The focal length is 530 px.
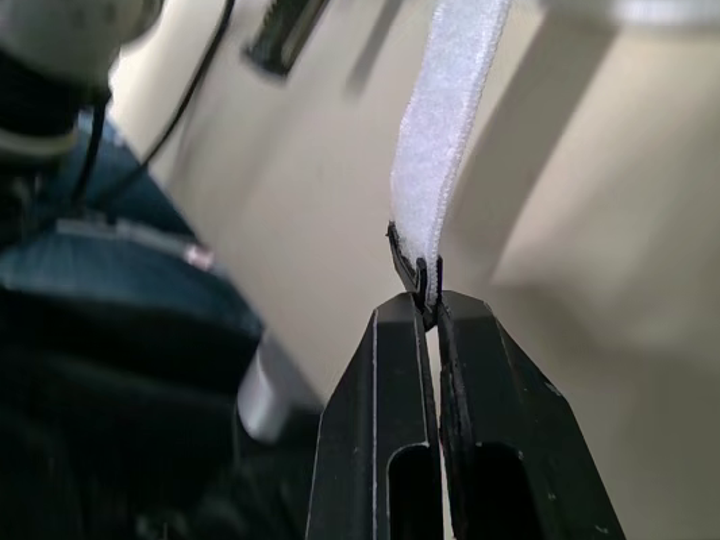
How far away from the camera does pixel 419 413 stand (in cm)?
6.7

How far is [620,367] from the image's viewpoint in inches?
4.04

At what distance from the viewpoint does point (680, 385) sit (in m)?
0.094

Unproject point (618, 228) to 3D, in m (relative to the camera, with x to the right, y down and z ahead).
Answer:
(0.056, -0.009, 0.111)

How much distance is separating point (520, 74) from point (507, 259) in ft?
0.172

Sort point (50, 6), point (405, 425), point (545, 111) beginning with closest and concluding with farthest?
point (405, 425) → point (545, 111) → point (50, 6)

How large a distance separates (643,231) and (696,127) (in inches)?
0.94

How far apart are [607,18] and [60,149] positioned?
25.1 centimetres

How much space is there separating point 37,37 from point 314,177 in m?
0.124

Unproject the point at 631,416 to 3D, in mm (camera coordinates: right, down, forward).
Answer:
(52, 28, 98)

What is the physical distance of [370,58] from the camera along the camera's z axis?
0.198 m

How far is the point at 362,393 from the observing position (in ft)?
0.234

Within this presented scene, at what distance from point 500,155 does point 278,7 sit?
7.8cm

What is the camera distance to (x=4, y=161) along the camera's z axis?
0.253 metres

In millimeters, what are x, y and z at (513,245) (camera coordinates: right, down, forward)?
(38, -6, 129)

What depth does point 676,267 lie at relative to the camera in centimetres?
10.1

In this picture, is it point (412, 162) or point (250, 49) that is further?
point (250, 49)

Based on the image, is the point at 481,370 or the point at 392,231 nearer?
the point at 481,370

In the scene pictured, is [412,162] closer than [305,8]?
Yes

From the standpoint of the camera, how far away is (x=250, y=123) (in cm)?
26.1

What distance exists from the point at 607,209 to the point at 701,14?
4.5 cm

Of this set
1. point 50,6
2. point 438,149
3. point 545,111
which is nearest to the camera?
point 438,149

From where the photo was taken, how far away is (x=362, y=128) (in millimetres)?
191
